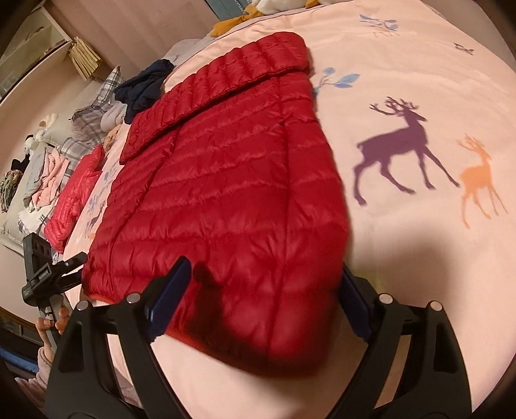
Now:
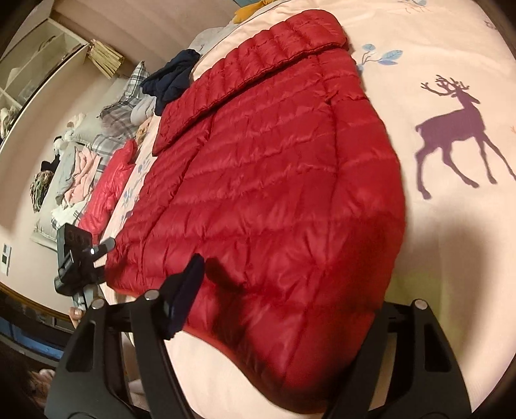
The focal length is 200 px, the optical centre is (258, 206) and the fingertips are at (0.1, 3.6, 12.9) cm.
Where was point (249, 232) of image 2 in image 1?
[207, 234]
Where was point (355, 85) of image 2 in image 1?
[308, 108]
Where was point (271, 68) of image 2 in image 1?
[235, 88]
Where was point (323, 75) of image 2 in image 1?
[280, 97]
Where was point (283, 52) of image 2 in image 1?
[249, 72]
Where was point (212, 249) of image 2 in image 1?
[174, 250]
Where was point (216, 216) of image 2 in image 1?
[178, 221]
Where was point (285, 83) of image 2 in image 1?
[246, 102]
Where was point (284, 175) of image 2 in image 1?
[240, 186]
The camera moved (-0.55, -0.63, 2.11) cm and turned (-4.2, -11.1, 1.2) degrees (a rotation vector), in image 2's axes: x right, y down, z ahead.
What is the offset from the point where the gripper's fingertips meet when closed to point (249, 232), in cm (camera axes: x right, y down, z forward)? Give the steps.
In image 1: (207, 234)
Lens distortion: too large to triangulate
Depth ≈ 12.0 cm
Right of the camera = (x - centre x) × depth / focal length = (249 - 258) × 12.0 / 200 = -0.5 cm
Down from the camera = (y - centre y) × depth / focal length = (232 - 206) × 12.0 / 200 = 1.6 cm
From the fingertips = (right, down, depth) - fingertips = (-0.5, 1.6, 12.0) - (0.1, 3.6, 12.9) = (-0.6, -2.0, -0.9) cm
Between the fingers? no
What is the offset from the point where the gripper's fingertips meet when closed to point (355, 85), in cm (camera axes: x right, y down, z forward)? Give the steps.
In image 1: (308, 108)
Lens distortion: too large to triangulate
Depth ≈ 13.0 cm
Right of the camera ≈ 8.1 cm
Down from the camera ≈ -10.2 cm
From the fingertips = (right, down, depth) - fingertips = (8.1, -10.2, 13.0) - (0.1, 3.6, 12.9) = (8.0, -13.8, 0.1) cm
Between the fingers? no
